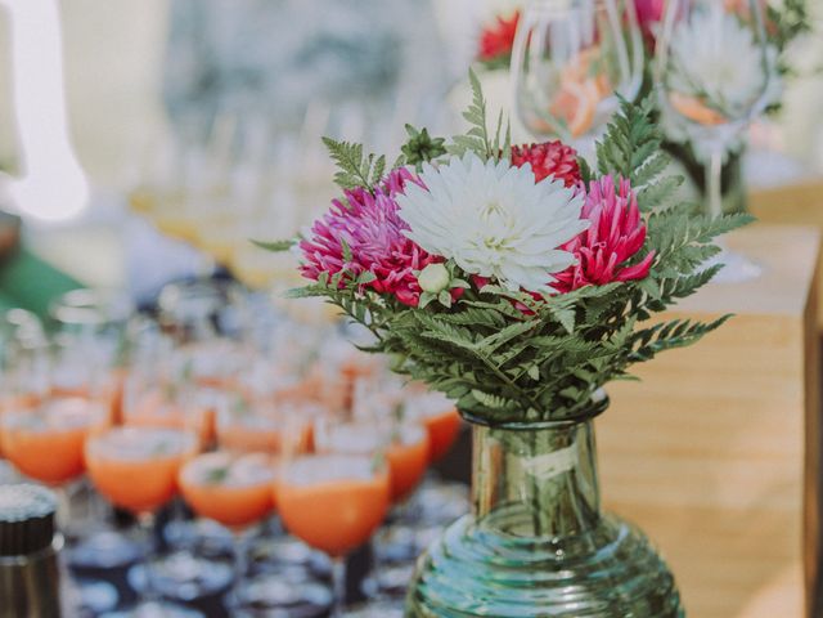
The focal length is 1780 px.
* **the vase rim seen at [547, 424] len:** 0.083 m
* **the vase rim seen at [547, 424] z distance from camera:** 1.025 m
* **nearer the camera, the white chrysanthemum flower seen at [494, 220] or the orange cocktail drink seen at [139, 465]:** the white chrysanthemum flower
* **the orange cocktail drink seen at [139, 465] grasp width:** 0.099 m
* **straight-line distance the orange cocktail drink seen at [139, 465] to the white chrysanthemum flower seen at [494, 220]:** 0.774 m
